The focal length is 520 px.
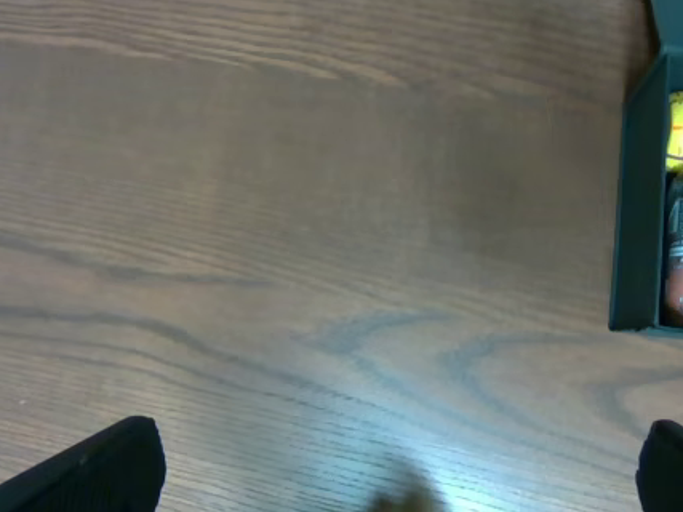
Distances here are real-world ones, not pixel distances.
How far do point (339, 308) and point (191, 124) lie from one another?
211 mm

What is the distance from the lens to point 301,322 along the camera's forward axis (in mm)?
421

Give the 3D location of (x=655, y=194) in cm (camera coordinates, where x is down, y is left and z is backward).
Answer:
(-3.9, -19.9, -31.0)

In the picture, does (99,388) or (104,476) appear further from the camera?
(99,388)

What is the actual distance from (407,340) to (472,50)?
246 millimetres

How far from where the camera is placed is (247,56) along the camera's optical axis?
1.544ft

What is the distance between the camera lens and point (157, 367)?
44.2 centimetres

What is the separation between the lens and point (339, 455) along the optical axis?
0.398m

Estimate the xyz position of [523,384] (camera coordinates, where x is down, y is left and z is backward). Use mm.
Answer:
(97, -137, -376)

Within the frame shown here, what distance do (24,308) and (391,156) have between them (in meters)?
0.343

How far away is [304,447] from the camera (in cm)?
40.5

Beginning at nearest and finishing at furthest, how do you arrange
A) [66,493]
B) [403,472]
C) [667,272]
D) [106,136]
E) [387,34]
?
[66,493] < [667,272] < [403,472] < [387,34] < [106,136]

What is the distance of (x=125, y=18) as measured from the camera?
1.654 ft

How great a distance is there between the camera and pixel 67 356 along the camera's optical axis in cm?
46.1

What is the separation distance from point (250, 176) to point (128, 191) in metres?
0.111

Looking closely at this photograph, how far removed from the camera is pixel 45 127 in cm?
50.3

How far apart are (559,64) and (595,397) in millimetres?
266

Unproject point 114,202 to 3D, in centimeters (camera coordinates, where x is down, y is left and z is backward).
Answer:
(-4.6, 19.6, -47.5)

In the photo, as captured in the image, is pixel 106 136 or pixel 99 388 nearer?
pixel 99 388

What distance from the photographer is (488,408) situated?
37.9cm

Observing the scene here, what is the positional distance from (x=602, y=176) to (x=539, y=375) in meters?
0.162

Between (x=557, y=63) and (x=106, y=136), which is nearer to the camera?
(x=557, y=63)

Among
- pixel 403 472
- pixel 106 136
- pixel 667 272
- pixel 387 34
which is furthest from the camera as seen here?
pixel 106 136
